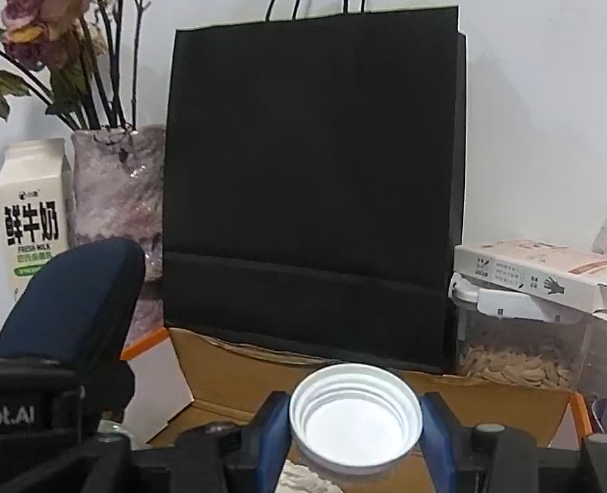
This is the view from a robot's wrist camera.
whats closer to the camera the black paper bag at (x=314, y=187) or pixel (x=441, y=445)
pixel (x=441, y=445)
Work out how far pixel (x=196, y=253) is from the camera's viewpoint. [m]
0.441
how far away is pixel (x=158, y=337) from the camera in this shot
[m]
0.403
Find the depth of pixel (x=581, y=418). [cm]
26.4
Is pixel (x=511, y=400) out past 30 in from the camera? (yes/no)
no
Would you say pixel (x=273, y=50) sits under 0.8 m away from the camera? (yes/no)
yes
